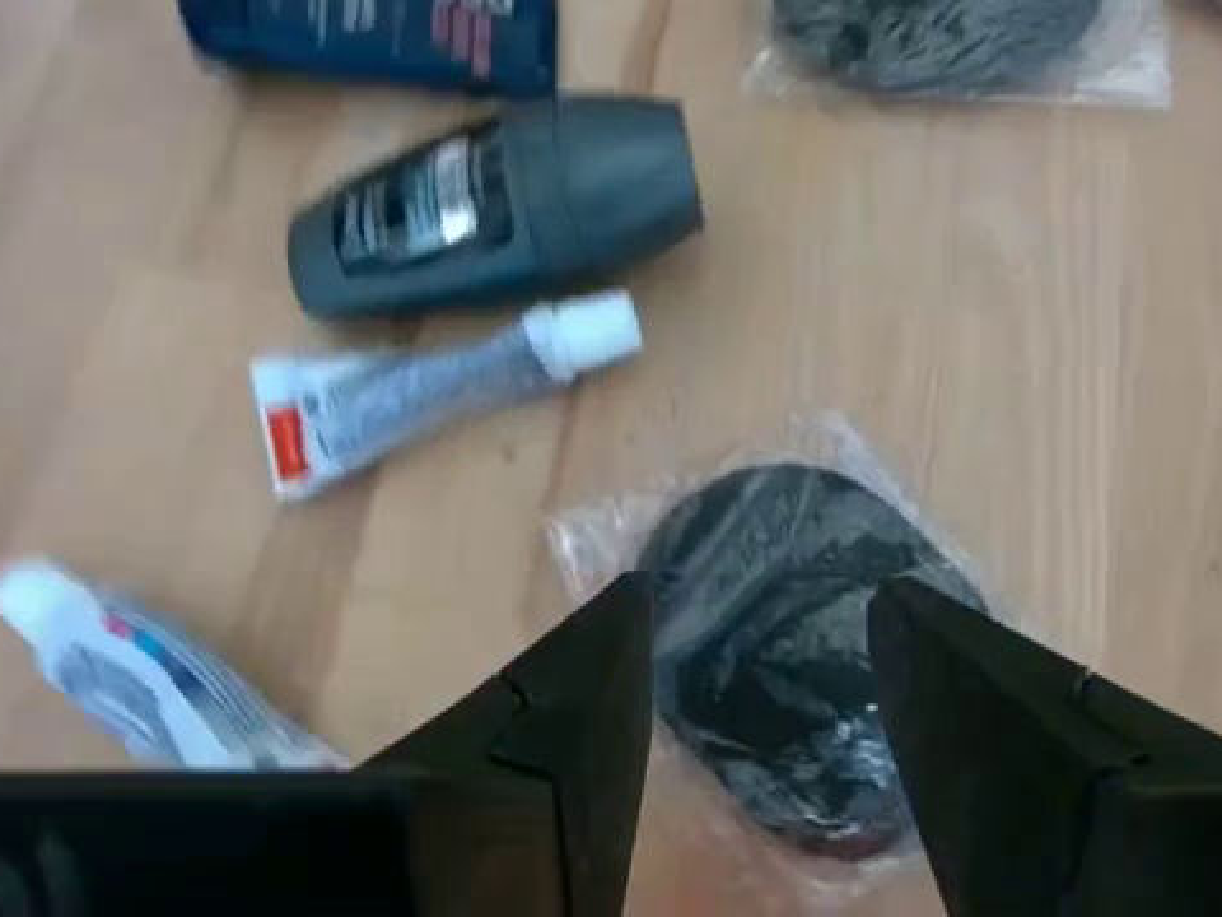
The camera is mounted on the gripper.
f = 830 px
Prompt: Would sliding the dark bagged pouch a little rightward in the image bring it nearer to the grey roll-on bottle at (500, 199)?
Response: no

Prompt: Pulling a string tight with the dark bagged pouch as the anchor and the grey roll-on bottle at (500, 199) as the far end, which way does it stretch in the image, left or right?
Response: left

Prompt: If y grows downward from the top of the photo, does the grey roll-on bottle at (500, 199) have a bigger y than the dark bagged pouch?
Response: no

